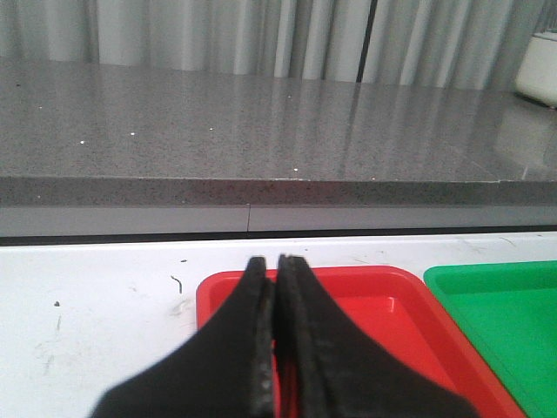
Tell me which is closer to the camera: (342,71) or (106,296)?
(106,296)

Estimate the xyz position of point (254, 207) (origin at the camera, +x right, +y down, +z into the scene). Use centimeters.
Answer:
(-3.4, 2.5, 58.8)

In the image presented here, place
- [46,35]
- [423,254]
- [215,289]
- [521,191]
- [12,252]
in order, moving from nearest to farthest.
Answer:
1. [215,289]
2. [12,252]
3. [423,254]
4. [521,191]
5. [46,35]

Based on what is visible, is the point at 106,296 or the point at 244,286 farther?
the point at 106,296

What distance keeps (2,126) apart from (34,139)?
0.243 ft

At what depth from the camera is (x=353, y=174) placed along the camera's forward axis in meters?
0.606

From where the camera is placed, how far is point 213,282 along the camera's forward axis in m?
0.461

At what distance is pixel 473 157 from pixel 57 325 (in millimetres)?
651

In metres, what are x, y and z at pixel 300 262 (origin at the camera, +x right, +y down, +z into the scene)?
(0.006, 0.020, 0.115)

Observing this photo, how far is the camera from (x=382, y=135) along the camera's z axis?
2.568 ft

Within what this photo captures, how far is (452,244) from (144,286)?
17.70 inches

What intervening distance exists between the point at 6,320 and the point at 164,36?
82.0 centimetres

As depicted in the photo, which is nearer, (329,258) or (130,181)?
(130,181)

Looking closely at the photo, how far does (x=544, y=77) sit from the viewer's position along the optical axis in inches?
44.72

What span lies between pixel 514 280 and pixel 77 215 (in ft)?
1.846

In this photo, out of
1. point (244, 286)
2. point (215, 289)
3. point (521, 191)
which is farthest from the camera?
point (521, 191)

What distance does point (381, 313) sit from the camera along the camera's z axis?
490mm

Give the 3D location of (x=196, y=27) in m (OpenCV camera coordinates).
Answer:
(-0.203, -0.397, 1.051)

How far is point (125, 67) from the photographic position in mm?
1043

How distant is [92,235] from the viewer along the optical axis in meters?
0.572

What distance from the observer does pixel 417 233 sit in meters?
0.668

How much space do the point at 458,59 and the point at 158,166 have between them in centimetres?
102.8

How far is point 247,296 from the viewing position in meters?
0.095
